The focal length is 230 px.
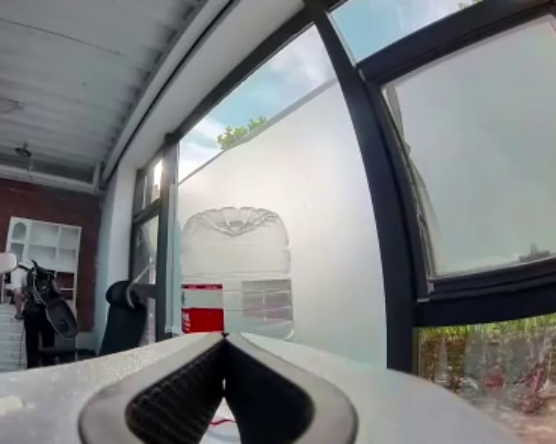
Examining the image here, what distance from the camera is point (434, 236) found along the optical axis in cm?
65.8

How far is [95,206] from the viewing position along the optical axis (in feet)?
9.13

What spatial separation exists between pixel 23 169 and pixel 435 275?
4.07 m

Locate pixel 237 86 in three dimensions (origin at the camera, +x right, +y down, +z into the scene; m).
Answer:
(-0.250, -0.948, 1.442)

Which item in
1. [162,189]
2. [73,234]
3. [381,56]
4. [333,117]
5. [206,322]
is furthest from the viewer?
[73,234]

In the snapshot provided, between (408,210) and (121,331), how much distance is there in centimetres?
150.3

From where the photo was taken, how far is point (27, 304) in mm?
1394

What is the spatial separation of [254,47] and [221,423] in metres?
1.77

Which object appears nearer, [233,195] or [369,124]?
[369,124]

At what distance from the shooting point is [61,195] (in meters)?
2.38

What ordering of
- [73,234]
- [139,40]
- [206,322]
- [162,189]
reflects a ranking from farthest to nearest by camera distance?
1. [73,234]
2. [162,189]
3. [139,40]
4. [206,322]

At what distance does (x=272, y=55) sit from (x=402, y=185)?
1.13 meters

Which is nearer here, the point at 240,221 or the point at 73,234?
the point at 240,221

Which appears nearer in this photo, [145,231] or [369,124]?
[369,124]

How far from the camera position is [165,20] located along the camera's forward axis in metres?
1.15

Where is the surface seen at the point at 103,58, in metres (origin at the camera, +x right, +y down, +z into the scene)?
(-1.327, -1.349, 1.249)

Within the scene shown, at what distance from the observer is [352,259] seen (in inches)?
32.09

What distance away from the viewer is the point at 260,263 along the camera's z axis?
0.41 m

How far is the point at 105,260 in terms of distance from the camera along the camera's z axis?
2.19 m

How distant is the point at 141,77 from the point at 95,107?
0.69 m

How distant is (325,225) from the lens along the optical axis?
90.3 centimetres

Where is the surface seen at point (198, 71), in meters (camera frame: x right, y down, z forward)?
(-0.513, -1.060, 1.355)

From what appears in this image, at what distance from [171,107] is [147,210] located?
110.9 centimetres
